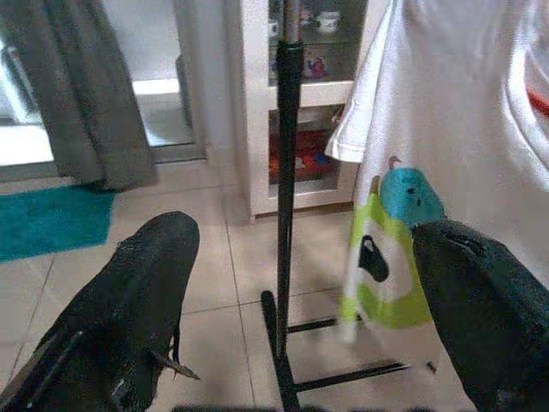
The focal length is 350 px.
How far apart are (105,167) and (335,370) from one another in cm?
94.5

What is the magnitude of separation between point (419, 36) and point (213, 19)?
888mm

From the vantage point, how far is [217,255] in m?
1.085

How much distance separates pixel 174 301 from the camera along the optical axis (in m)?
0.079

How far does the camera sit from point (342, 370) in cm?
82.6

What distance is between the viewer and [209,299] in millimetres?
963

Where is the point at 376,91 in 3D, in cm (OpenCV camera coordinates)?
(11.5, -13.8, 42.1)

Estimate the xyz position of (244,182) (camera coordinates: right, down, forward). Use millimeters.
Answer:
(-118, -76, 1159)

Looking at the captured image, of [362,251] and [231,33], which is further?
[231,33]

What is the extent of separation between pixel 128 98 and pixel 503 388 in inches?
46.03

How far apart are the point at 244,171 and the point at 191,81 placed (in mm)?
397

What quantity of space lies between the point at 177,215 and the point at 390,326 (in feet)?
1.711

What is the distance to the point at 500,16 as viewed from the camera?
0.282 m

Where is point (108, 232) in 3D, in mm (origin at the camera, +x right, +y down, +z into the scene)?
(-566, 88, 1138)

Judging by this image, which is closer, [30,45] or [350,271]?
[350,271]

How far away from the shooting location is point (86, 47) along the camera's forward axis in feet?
3.055

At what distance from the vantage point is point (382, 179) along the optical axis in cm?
45.8

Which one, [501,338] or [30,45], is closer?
[501,338]

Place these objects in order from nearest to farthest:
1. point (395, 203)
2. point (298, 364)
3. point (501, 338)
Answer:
point (501, 338) < point (395, 203) < point (298, 364)

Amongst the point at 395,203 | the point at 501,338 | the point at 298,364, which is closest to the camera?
the point at 501,338

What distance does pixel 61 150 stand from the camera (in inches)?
42.60

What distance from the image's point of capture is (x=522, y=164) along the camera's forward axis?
0.278 metres

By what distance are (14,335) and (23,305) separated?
88 millimetres
